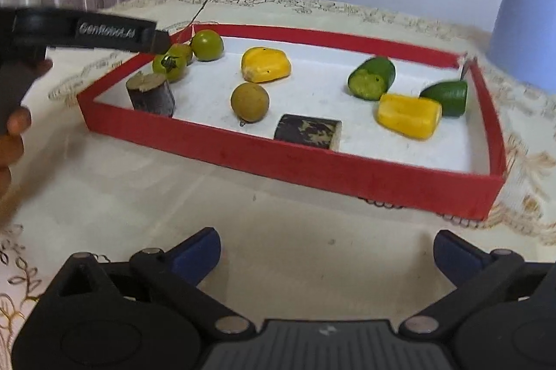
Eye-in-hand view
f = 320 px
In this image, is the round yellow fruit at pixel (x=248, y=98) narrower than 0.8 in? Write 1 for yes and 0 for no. 0
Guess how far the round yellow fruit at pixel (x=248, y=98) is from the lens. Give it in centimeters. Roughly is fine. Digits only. 23
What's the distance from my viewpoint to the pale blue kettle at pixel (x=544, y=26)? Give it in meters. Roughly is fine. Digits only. 0.32
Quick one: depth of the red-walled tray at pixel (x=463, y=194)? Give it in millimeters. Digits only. 164
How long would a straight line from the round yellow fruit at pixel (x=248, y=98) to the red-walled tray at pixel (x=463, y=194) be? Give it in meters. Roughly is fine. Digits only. 0.16
